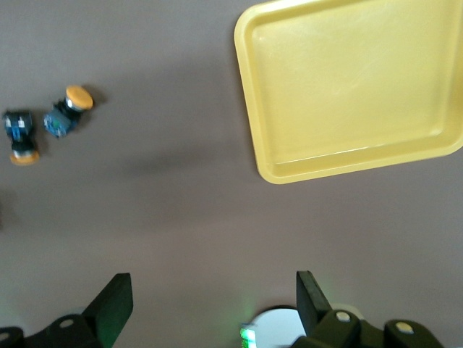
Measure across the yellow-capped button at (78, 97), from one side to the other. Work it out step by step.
Physical span ≈ 3.0 cm
Edge pixels: (72, 104), (86, 90)
Span in pixels = √((86 − 72)² + (104 − 90)²) = 20 px
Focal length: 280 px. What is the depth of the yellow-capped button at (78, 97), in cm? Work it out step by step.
Distance = focal length × physical span ÷ span in pixels = 280 × 3.0 ÷ 20 = 42.0 cm
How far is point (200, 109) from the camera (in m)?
0.438
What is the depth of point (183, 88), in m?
0.423
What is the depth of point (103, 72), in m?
0.413
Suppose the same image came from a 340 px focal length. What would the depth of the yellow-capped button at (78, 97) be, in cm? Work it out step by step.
Distance = focal length × physical span ÷ span in pixels = 340 × 3.0 ÷ 20 = 51.0 cm
